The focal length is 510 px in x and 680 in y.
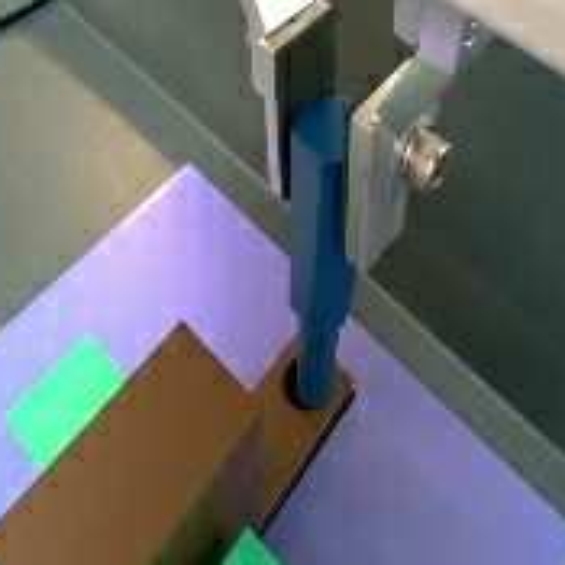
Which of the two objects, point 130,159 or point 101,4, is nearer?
point 130,159

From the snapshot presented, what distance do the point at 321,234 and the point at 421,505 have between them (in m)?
0.105

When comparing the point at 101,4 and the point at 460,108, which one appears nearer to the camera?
the point at 460,108

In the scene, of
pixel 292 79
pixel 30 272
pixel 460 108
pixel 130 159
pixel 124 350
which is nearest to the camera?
pixel 292 79

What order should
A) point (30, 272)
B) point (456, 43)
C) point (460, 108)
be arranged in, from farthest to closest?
point (30, 272)
point (460, 108)
point (456, 43)

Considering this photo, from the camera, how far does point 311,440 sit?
0.653 feet

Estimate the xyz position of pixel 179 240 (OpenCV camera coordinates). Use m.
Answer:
(-0.051, -0.015, 0.254)

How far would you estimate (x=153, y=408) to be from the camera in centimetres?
12.6

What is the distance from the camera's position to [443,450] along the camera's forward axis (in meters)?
0.209

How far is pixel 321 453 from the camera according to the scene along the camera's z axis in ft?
0.678

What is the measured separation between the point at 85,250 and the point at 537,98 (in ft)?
0.848

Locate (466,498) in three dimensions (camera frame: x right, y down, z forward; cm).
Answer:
(7.5, 6.7, 20.0)

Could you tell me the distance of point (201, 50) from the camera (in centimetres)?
34.8

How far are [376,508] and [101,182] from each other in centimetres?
24.4

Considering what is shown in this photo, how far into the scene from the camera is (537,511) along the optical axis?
7.82 inches

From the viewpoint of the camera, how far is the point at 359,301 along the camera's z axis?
1.010ft

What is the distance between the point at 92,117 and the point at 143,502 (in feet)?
0.995

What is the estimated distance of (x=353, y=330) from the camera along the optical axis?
0.235m

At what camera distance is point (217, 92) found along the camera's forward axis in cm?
35.0

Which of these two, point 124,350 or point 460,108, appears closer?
point 124,350

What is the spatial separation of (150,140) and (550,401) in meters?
0.287

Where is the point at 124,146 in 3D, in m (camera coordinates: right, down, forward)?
(-0.110, -0.071, 0.359)

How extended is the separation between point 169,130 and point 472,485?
27.2 cm
